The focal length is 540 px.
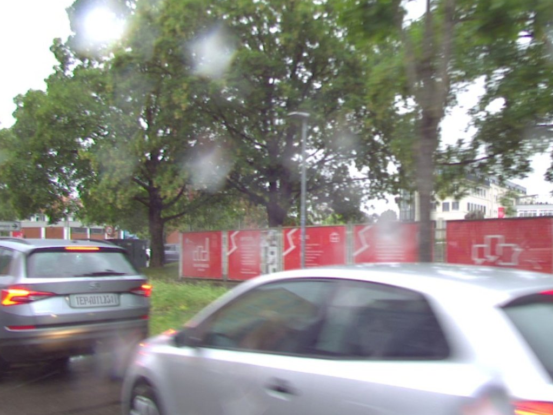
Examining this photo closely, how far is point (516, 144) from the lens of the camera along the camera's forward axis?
11.3m

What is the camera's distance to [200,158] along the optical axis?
1646 centimetres

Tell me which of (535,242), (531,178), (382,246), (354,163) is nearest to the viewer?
(535,242)

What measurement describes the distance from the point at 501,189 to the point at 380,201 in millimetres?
6745

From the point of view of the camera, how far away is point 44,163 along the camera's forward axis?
20.6m

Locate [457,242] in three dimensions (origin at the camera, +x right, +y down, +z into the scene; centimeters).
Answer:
(371, 69, 1063)

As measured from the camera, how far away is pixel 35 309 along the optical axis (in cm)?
612

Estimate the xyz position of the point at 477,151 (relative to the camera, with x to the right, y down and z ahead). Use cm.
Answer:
(490, -133, 1270)

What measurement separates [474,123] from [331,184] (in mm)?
8359

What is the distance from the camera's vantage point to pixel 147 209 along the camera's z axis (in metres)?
26.0

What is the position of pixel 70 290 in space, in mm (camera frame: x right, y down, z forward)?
(-2241, 900, 6302)

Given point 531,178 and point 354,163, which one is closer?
point 531,178

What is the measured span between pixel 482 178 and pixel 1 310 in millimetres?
11408

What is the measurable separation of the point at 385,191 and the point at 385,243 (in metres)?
11.5

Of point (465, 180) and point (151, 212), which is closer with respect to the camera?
point (465, 180)

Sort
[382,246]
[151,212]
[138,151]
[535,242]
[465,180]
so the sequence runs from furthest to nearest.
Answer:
[151,212] → [138,151] → [465,180] → [382,246] → [535,242]

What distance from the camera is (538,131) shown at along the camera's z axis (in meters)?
11.2

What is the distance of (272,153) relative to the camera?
19.7 meters

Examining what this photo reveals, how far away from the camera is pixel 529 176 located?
1511 centimetres

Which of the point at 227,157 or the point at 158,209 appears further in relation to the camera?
the point at 158,209

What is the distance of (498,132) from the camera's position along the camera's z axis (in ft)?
43.7

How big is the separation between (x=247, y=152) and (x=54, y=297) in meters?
9.87

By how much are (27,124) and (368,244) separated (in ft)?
47.4
